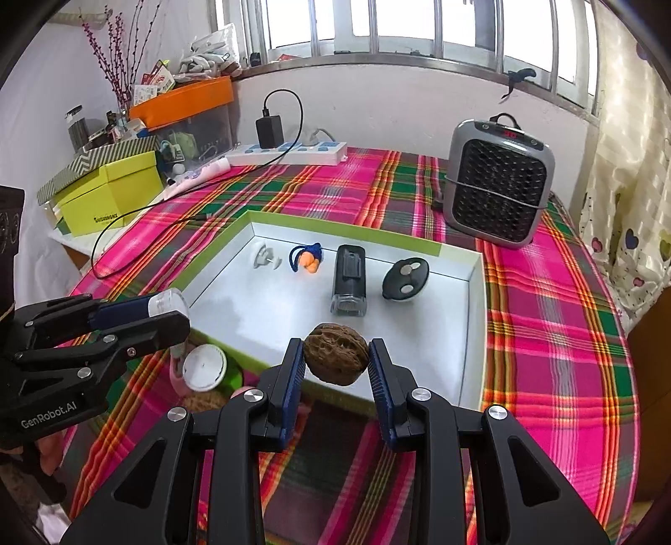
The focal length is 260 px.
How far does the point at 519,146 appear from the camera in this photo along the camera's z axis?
17.3 centimetres

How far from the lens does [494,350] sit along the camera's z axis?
0.17 meters

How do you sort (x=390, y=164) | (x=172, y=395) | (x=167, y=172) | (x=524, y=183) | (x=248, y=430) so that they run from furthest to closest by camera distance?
(x=167, y=172), (x=390, y=164), (x=524, y=183), (x=172, y=395), (x=248, y=430)

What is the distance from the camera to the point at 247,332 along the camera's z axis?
197 mm

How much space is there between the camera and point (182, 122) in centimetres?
43.2

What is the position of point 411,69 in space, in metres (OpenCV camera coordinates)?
(0.165, -0.450, 0.392)

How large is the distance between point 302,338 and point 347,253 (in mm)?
82

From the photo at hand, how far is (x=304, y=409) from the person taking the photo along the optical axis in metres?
0.15

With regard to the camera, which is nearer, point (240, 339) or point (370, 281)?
point (240, 339)

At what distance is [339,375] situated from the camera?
0.11m

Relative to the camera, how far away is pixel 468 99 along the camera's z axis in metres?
0.39

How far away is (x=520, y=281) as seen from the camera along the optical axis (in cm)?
21.6

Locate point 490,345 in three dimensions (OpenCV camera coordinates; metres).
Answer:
(0.125, 0.051, 0.174)

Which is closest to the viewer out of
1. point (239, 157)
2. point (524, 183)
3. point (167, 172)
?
point (524, 183)

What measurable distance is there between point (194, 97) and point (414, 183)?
498 mm

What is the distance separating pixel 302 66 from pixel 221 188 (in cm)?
37.2

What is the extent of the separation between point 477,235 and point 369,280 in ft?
0.47

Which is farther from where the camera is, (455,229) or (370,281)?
(455,229)

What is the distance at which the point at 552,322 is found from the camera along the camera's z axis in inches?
7.04

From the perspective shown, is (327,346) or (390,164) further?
(390,164)

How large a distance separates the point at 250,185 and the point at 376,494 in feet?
1.43

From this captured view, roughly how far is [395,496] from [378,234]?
0.20 meters

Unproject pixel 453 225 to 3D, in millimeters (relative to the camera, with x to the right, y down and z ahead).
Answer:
(138, -65, 269)
